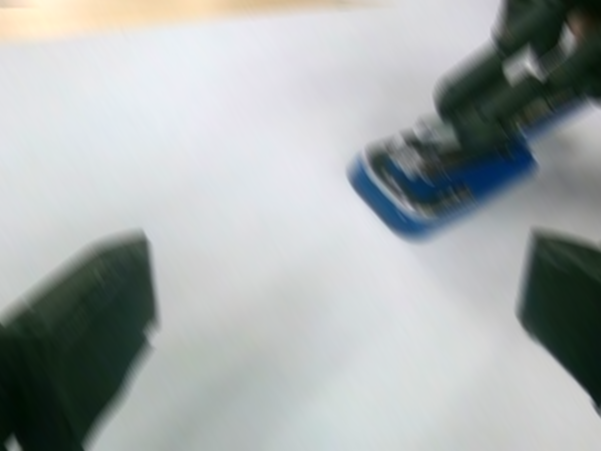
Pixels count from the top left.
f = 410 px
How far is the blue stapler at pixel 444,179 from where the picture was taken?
22.9cm
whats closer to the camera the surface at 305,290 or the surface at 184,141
the surface at 305,290
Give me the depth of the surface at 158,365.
15.0cm
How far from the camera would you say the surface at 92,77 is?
25.0cm
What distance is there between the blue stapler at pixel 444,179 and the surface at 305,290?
10.5cm
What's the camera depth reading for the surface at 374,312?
18.5cm
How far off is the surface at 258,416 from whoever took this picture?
14.6cm
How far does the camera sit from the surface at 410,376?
16.8cm
